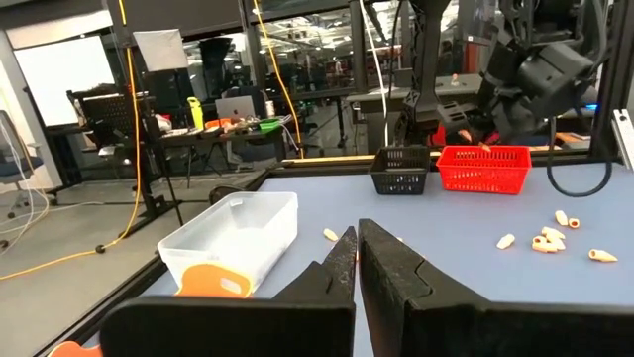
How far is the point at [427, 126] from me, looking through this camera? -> 684 mm
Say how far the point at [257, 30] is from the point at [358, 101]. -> 2743 mm
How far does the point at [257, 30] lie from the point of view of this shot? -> 3427 mm
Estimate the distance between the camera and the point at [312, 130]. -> 3825 mm
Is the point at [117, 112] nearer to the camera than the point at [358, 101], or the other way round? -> the point at [358, 101]
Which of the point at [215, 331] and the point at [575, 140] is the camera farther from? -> the point at [575, 140]
